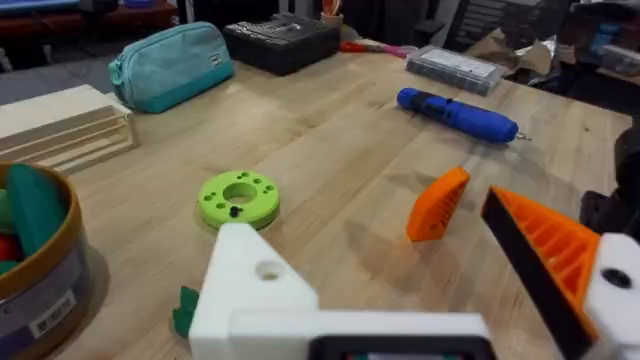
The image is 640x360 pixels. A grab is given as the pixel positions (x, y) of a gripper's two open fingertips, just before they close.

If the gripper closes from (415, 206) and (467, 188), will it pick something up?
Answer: Yes

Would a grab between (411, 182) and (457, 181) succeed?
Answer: No

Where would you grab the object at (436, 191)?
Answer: [[416, 195], [466, 196]]

